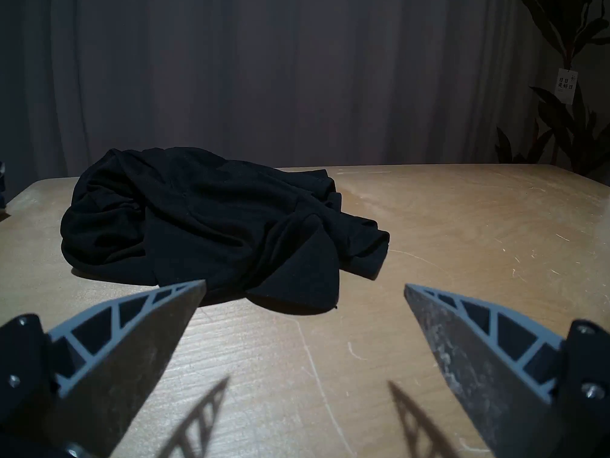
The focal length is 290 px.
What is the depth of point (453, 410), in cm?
13.6
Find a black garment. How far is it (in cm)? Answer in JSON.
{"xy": [216, 222], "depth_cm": 21.4}
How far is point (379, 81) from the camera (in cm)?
105.4
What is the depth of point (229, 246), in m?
0.210
